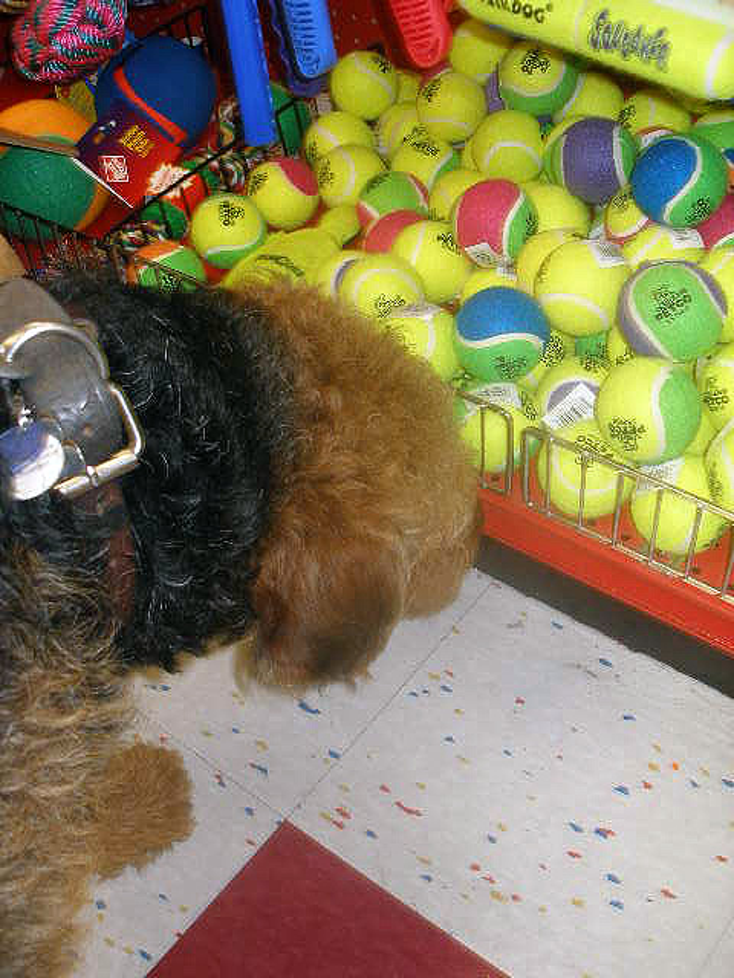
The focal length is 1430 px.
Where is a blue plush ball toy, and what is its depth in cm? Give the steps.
Location: (161, 86)
Opposite edges: (106, 64), (213, 107)
Size in the image = √((213 - 106)² + (107 - 64)²) = 115 px
Physical size ≈ 9.4 cm
Distance = focal length × physical size / size in the image = 1430 × 9.4 / 115 = 116.9 cm
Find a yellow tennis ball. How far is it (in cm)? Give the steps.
Location: (583, 472)
Opposite edges: (554, 430), (609, 514)
Size in the image = √((609 - 554)² + (514 - 430)²) = 100 px
Physical size ≈ 6.3 cm
Distance = focal length × physical size / size in the image = 1430 × 6.3 / 100 = 90.1 cm
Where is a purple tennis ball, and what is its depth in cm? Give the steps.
Location: (592, 159)
Opposite edges: (554, 181), (632, 136)
Size in the image = √((632 - 554)² + (181 - 136)²) = 90 px
Physical size ≈ 6.2 cm
Distance = focal length × physical size / size in the image = 1430 × 6.2 / 90 = 98.5 cm
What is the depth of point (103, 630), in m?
0.633
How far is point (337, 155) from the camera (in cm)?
110.3
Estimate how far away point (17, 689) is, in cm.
60.2
